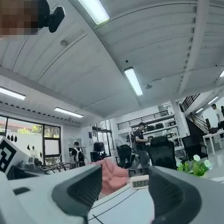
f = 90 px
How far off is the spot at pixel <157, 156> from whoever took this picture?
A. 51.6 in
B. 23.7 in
A. 51.6 in
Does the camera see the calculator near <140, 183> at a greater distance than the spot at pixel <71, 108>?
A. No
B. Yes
A. No
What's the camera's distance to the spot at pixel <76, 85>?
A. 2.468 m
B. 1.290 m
A. 2.468 m
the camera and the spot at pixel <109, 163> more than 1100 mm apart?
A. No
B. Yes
B. Yes
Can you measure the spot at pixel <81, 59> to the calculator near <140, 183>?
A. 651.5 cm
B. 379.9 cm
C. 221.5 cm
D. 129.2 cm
C. 221.5 cm
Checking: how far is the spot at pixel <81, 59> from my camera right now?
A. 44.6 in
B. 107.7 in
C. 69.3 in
C. 69.3 in
